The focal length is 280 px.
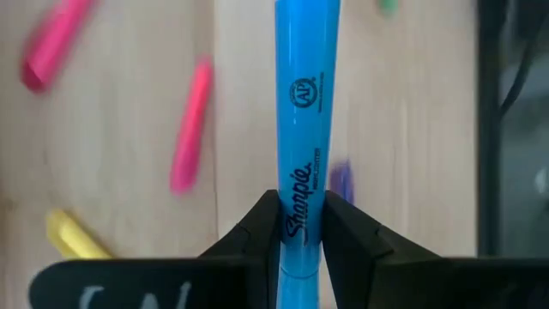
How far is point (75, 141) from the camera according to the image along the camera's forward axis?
177mm

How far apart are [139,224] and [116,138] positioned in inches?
2.30

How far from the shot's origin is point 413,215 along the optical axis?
207 millimetres

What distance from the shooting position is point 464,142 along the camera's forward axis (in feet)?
0.69

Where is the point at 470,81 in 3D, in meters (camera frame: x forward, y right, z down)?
(0.211, 0.149, -0.058)

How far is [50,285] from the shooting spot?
0.117 ft

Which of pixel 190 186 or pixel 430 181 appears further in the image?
pixel 430 181

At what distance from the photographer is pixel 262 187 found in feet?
0.63

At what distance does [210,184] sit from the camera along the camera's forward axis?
18.8 cm

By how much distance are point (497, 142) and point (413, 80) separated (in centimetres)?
8.4

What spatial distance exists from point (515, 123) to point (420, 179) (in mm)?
88

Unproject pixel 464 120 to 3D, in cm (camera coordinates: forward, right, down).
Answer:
(21.1, 14.4, -2.8)

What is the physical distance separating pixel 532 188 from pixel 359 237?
23.7 centimetres

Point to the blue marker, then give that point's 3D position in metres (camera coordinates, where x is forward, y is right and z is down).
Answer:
[305,112], at (0.078, 0.008, -0.013)

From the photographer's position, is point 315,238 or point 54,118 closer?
point 315,238

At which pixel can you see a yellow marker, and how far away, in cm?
(73,238), 17.1 cm

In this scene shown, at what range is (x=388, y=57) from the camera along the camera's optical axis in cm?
20.2

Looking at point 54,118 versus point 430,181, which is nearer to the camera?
point 54,118

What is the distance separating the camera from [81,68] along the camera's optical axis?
0.579 ft
